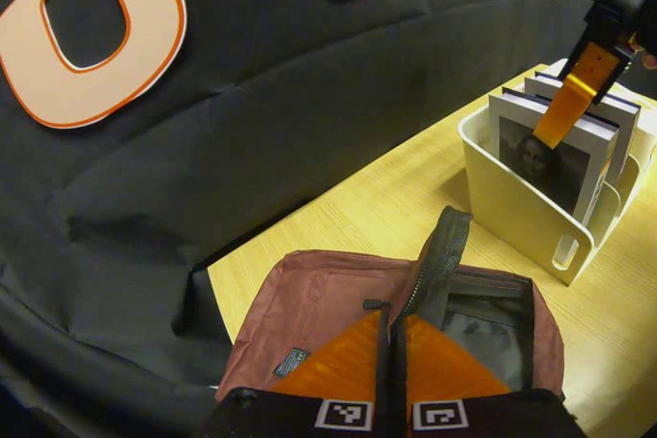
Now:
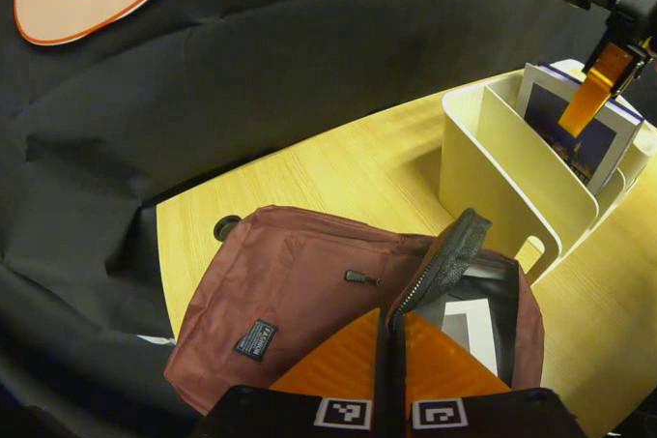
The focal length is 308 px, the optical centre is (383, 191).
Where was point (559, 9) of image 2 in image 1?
[540, 7]
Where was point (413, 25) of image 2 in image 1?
[411, 59]
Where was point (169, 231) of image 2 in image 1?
[225, 290]
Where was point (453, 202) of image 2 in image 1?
[485, 218]
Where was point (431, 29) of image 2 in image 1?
[428, 59]
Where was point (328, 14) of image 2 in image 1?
[333, 65]
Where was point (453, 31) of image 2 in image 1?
[448, 56]
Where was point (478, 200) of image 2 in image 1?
[506, 211]
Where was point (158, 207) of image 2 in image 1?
[210, 269]
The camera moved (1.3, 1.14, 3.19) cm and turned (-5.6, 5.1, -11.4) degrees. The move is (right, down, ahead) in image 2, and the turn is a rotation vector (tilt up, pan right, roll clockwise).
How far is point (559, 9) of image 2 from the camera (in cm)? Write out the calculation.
Match in image 1: (540, 7)
Lens distortion: too large to triangulate
Depth ≈ 56.6 cm
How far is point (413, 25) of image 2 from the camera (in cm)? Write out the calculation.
Match in image 1: (411, 59)
Lens distortion: too large to triangulate
Depth ≈ 44.8 cm
